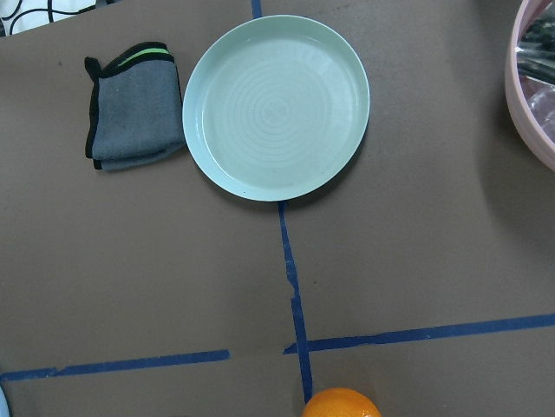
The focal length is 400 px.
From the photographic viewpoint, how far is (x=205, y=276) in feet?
1.33

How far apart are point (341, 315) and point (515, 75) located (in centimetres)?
24.0

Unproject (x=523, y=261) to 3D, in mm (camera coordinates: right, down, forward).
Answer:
(212, 47, 347)

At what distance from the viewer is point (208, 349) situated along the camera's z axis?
0.40 m

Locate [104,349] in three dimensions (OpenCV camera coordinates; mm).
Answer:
(-183, 150, 421)

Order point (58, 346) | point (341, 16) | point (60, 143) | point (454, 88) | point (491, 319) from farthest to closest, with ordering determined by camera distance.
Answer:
point (60, 143), point (58, 346), point (341, 16), point (454, 88), point (491, 319)

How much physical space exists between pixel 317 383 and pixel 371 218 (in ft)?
0.53

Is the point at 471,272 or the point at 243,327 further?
the point at 243,327

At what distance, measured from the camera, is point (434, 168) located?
0.37 meters

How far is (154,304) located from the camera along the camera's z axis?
415 millimetres

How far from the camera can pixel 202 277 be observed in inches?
16.02

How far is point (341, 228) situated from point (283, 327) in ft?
0.36

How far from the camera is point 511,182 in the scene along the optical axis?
0.36 metres

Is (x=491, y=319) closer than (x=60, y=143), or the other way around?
(x=491, y=319)

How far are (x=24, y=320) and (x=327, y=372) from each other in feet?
1.11

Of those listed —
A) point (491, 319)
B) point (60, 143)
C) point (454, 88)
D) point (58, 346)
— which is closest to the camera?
point (491, 319)

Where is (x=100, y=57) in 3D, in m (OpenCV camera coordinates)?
(-0.206, -0.172, 0.463)

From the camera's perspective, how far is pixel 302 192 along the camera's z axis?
1.243ft

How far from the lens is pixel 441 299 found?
358mm

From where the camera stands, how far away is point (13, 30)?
20.21 inches

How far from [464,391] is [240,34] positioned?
0.40 m

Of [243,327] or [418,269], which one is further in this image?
[243,327]

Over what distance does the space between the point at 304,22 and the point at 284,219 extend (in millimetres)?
197
